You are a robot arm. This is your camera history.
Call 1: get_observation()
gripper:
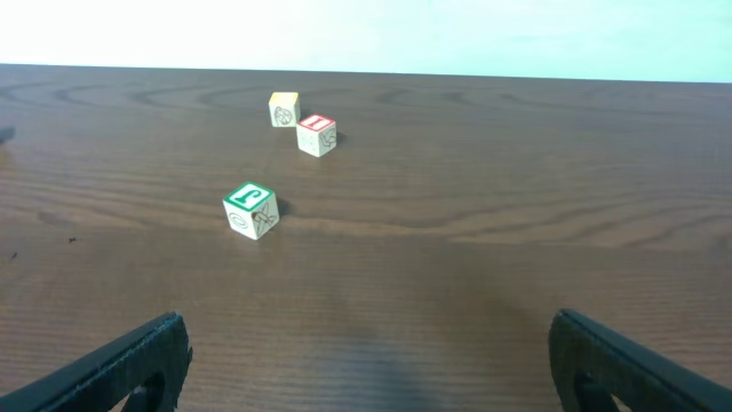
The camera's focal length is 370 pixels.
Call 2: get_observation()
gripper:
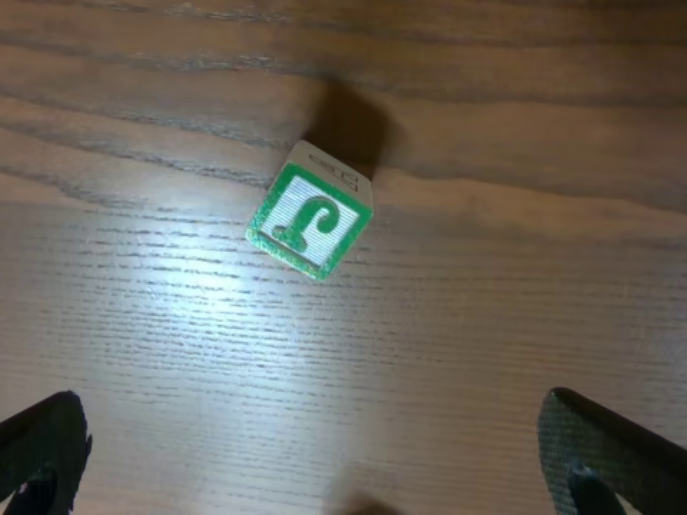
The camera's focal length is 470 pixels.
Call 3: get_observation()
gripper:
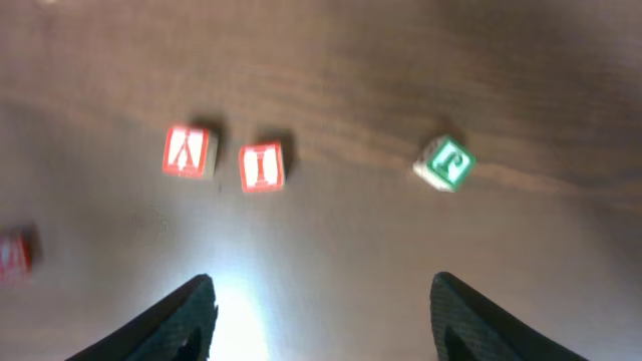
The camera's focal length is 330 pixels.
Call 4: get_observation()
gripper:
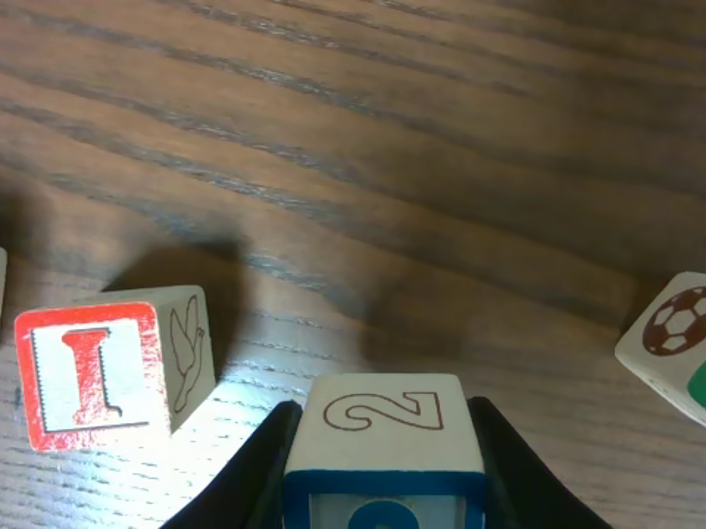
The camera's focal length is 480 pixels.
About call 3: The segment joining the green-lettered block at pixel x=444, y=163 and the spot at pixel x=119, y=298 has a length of 28 cm.
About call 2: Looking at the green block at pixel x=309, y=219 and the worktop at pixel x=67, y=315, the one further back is the worktop.
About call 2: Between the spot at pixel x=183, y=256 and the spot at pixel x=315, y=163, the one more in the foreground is the spot at pixel x=315, y=163.
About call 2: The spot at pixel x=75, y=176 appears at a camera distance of 17 cm.
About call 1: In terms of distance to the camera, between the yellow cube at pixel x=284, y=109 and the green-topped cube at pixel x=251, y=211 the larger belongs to the yellow cube.
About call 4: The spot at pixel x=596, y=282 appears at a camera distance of 13 cm.
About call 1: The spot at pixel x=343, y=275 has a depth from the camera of 27 cm.
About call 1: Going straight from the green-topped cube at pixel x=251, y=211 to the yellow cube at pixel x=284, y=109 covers 18 cm.
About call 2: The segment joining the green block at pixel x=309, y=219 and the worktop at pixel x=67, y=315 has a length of 13 cm.
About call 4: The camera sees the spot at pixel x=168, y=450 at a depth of 13 cm.
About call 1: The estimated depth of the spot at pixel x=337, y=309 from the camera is 25 cm.
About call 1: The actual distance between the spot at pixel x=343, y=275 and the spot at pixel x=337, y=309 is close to 3 cm.
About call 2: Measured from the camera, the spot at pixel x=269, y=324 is 19 cm away.
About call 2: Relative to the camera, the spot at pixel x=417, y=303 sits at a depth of 19 cm.
